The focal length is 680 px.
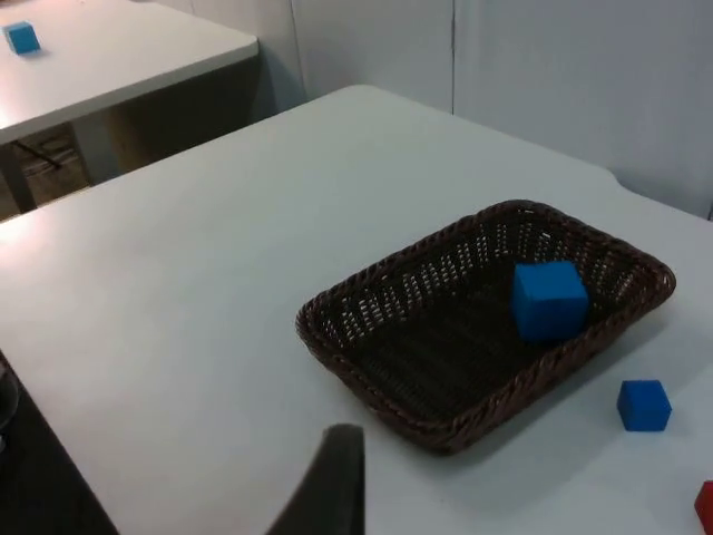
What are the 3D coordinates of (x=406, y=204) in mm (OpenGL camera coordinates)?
(62, 102, -834)

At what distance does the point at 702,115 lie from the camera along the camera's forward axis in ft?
2.411

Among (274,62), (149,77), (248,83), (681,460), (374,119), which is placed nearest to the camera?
(681,460)

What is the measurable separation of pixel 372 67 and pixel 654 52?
488 millimetres

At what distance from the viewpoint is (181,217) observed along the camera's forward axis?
848 mm

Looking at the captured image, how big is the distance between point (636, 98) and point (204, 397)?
0.583 m

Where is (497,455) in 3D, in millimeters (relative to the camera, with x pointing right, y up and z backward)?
(109, -130, -526)

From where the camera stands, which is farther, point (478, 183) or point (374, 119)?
point (374, 119)

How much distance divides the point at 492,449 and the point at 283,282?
0.299 meters

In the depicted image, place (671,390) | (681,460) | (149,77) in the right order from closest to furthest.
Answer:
(681,460) < (671,390) < (149,77)

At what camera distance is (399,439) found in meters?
0.545

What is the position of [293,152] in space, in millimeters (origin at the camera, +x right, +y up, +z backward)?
(-89, 193, -970)

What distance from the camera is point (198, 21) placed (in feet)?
4.806

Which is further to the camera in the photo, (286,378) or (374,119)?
(374,119)

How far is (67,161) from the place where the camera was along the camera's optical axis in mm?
2619

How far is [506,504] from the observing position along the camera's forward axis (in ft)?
1.614

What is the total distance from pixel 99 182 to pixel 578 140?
920 millimetres

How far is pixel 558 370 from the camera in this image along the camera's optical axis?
0.513m

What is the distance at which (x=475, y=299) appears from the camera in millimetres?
659

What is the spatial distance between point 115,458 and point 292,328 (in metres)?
0.199

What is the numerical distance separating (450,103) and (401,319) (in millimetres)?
502

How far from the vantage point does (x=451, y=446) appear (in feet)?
1.637

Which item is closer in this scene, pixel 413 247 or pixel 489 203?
pixel 413 247
